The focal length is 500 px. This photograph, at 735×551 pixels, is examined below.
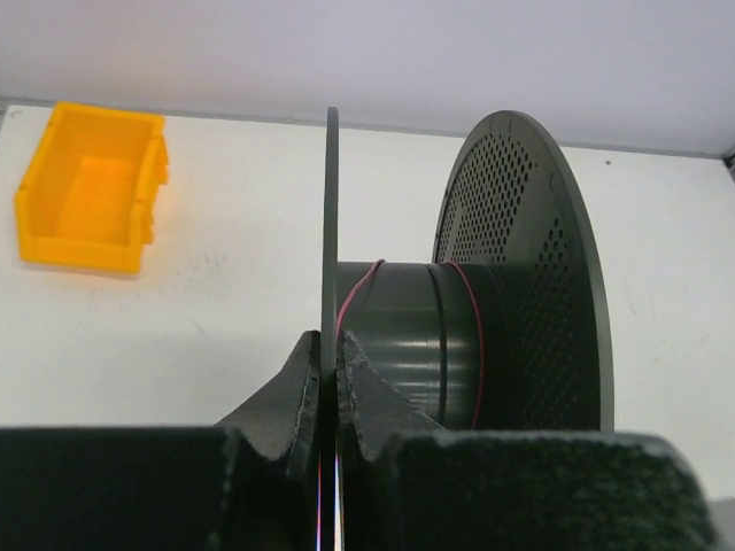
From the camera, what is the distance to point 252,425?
7.6 centimetres

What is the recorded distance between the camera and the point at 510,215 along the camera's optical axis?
0.17 metres

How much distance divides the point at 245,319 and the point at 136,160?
24.5cm

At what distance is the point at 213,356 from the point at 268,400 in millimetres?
452

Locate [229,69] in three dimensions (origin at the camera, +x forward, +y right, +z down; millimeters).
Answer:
(638, -180, -267)

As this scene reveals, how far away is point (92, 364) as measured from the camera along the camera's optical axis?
0.48 meters

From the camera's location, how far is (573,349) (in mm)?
130

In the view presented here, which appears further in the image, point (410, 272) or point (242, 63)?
point (242, 63)

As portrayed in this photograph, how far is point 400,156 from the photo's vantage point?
71.3cm

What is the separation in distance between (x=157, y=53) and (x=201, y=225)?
0.737ft

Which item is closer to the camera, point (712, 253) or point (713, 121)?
point (712, 253)

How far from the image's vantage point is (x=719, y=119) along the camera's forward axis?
0.81 m

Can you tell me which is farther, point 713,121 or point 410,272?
point 713,121

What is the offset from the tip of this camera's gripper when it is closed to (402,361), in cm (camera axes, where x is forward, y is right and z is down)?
(3.4, 2.2, 1.1)

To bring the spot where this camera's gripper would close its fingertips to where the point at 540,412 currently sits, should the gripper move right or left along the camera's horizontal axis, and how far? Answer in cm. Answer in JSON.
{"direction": "right", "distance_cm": 6.0}

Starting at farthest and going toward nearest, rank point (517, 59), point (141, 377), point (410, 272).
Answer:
point (517, 59) → point (141, 377) → point (410, 272)

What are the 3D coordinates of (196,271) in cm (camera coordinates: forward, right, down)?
(55.8, -19.5, -0.4)

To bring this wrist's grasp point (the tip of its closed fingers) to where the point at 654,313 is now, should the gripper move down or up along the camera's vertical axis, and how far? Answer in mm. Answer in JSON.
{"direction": "down", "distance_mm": 31}

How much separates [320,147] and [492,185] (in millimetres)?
534

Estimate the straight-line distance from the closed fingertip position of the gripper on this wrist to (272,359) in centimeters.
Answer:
39.5

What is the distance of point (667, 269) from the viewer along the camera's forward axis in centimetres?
71.5

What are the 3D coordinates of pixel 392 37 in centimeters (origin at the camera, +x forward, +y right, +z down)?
(62.4, 3.0, -29.6)

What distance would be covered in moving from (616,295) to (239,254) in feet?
1.60

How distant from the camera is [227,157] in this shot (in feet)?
2.12

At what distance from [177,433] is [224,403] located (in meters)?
0.49

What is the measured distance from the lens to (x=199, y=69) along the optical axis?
2.066ft

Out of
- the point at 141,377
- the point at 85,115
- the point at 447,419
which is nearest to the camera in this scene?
the point at 447,419
